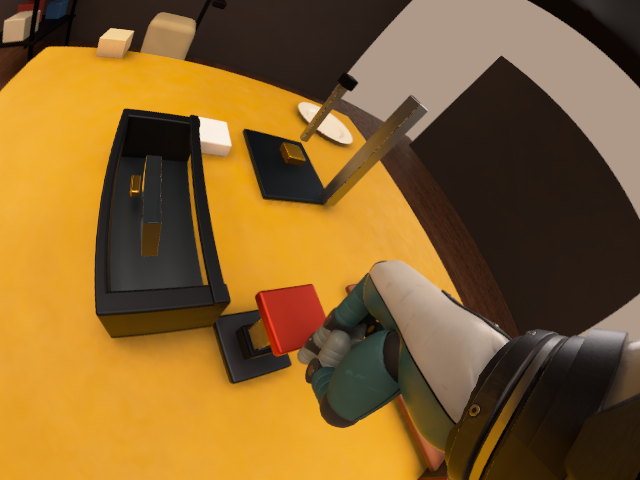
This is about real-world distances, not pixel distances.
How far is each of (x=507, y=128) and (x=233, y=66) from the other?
4.733 metres

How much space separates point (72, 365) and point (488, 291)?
433.8 cm

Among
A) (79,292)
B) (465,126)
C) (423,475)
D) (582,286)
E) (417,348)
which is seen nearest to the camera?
(417,348)

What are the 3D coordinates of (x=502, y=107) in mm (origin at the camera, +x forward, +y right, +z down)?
(3577, 3539, -2569)

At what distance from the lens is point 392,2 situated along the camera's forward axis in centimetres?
222.6

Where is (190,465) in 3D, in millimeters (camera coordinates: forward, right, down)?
(158, -128, 224)

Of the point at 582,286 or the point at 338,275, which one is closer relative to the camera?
the point at 338,275

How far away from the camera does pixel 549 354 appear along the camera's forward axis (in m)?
0.042

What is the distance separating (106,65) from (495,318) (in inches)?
169.93

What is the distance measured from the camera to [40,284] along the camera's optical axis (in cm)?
15.2

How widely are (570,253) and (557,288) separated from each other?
646 mm

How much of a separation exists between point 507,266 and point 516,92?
11.099 feet

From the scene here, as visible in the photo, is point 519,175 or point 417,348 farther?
point 519,175

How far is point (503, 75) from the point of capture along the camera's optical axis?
3408 mm

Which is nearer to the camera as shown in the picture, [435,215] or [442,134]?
[435,215]

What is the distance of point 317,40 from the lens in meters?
2.568

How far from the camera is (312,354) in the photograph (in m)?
0.166

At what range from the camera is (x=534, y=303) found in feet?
10.848

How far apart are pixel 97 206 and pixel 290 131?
0.511m

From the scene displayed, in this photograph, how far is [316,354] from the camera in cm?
16.5

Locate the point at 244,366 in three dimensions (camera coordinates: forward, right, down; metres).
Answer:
(0.247, -0.083, 0.138)

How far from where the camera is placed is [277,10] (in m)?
2.038

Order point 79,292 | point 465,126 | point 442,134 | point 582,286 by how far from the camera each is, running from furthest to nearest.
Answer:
1. point 442,134
2. point 465,126
3. point 582,286
4. point 79,292
